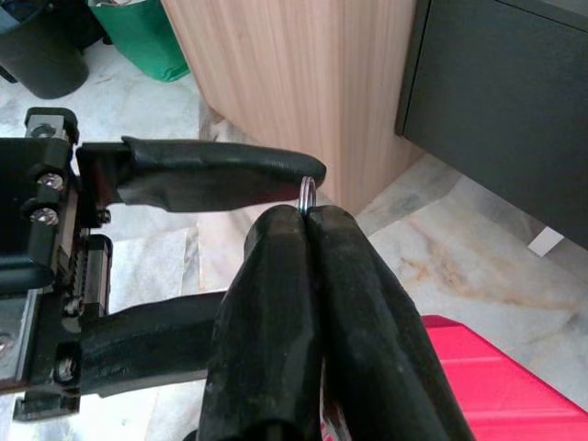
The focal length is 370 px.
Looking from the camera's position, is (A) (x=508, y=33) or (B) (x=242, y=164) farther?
(A) (x=508, y=33)

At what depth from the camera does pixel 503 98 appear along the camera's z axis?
560mm

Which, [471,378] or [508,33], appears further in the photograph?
[508,33]

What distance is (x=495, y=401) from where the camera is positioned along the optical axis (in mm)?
349

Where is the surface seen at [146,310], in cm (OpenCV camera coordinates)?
(-4.0, 2.6, 10.1)

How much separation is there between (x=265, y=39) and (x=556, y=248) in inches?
31.64

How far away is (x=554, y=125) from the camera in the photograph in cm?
52.7

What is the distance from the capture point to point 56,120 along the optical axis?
12.4 cm

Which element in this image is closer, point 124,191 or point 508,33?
point 124,191

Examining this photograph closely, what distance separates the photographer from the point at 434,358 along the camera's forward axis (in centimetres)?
6.2

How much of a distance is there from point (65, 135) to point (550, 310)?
959mm

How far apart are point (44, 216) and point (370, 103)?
657mm

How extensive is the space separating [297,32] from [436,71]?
24.6cm

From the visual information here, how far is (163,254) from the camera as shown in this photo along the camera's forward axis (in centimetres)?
98.1

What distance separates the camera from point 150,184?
13.3 centimetres

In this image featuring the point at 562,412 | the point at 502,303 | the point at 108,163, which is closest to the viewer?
the point at 108,163

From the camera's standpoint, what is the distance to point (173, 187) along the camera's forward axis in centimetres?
13.5

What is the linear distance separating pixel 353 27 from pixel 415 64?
177mm

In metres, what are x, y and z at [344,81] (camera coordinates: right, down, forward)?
(0.082, -0.215, 0.585)

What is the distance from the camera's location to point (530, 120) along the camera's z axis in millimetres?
550

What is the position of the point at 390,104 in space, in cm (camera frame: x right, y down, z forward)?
(19.5, -22.3, 72.8)

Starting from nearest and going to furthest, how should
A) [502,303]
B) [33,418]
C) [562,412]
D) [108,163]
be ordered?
[33,418] < [108,163] < [562,412] < [502,303]

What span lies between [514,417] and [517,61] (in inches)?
17.57
